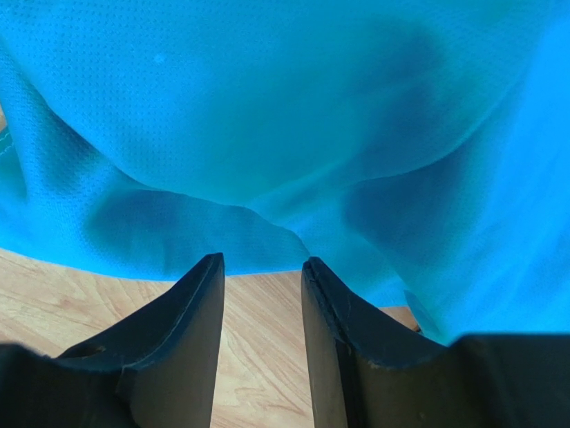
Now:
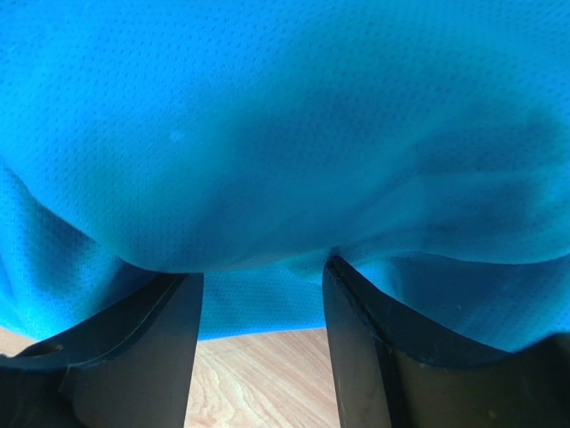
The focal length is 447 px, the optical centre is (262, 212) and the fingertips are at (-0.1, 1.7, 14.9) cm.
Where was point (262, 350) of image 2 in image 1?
[242, 296]
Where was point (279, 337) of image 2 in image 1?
[255, 281]
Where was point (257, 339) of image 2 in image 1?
[236, 283]
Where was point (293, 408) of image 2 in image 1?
[274, 357]
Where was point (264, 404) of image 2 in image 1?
[248, 351]
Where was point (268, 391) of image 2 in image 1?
[250, 337]
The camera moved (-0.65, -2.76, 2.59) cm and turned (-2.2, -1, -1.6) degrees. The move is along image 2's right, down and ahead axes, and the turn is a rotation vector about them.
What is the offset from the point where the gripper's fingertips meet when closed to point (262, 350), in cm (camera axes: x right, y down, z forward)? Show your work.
Same point in image 1: (242, 296)
Lens distortion: small
With the camera's turn undone = (242, 296) rotated by (2.2, 1, 1.6) degrees = (248, 278)
Disparity in y = 278 - 350 = -72 px
Pixels from centre = 278 - 212 = 66 px
Depth = (focal length * move down - pixels from centre * move ahead) / disparity = (447 * (-2.76) - 66 * 2.59) / (-72) = (-1233.72 - 170.94) / (-72) = -1404.66 / (-72) = 19.5 cm
Right of the camera = (x - centre x) * depth / focal length = (262 - 262) * 19.5 / 447 = 0.0 cm
Down from the camera = (y - centre y) * depth / focal length = (350 - 212) * 19.5 / 447 = 6.0 cm
Offset = (right, down, depth) - fingertips = (0.0, 6.0, 19.5) - (-0.1, 1.7, 14.9) = (0.1, 4.3, 4.6) cm
Between the fingers? no
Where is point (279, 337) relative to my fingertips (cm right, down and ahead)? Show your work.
Same point in image 1: (255, 281)
Lens distortion: small
With the camera's turn undone = (255, 281) rotated by (2.2, 1, 1.6) degrees = (261, 263)
Disparity in y = 263 - 337 = -74 px
Pixels from centre = 263 - 212 = 51 px
Depth = (focal length * move down - pixels from centre * move ahead) / disparity = (447 * (-2.76) - 51 * 2.59) / (-74) = (-1233.72 - 132.09) / (-74) = -1365.81 / (-74) = 18.5 cm
Right of the camera = (x - centre x) * depth / focal length = (279 - 262) * 18.5 / 447 = 0.7 cm
Down from the camera = (y - centre y) * depth / focal length = (337 - 212) * 18.5 / 447 = 5.2 cm
Offset = (right, down, depth) - fingertips = (0.7, 5.2, 18.5) - (-0.1, 1.7, 14.9) = (0.8, 3.5, 3.6) cm
Between the fingers? no
